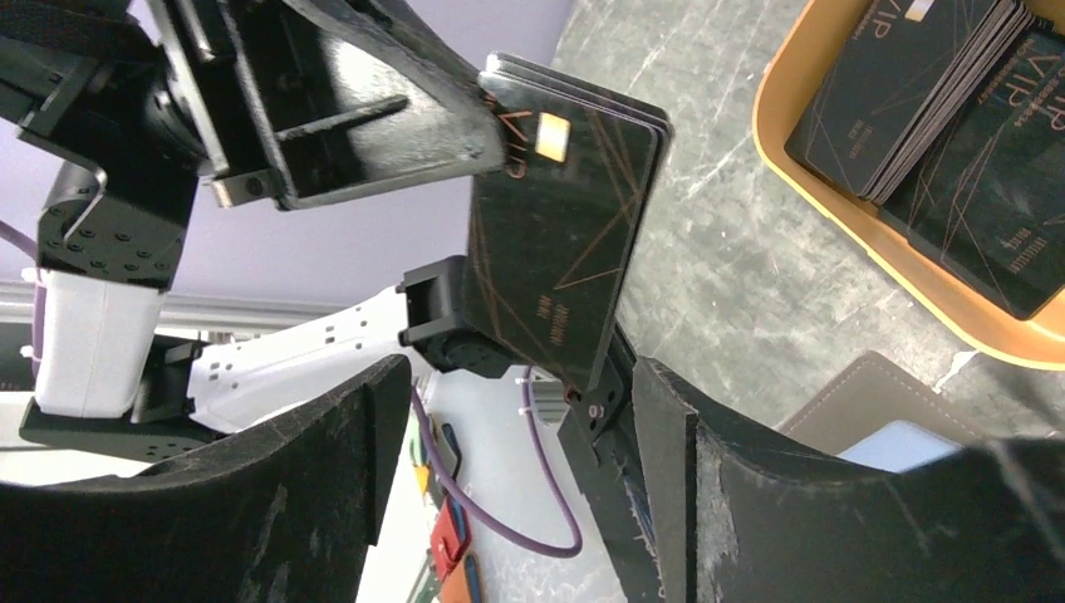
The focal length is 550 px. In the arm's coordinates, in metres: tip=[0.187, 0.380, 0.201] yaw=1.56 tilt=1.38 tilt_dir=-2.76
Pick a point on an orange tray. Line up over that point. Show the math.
Orange tray: pixel (1022, 342)
Going straight down, the gripper lands at: (589, 372)
Error right in the image ≈ 0.044 m
Error up in the image ≈ 0.015 m
Image right, in the arm's axes = (cos(yaw), sin(yaw)) = (cos(1.56), sin(1.56)) = (0.011, 1.000)
Image up, in the arm's axes = (-sin(yaw), cos(yaw)) = (-1.000, 0.011)
Move = error right × image right + error up × image up = 0.044 × (0.011, 1.000) + 0.015 × (-1.000, 0.011) = (-0.015, 0.044) m
Goal = tip + move = (0.187, 0.380) + (-0.015, 0.044) = (0.172, 0.424) m
Length of the move = √((-0.015)² + 0.044²) = 0.046 m
Already lined up (within 0.02 m)? 0.046 ≥ 0.02, so no
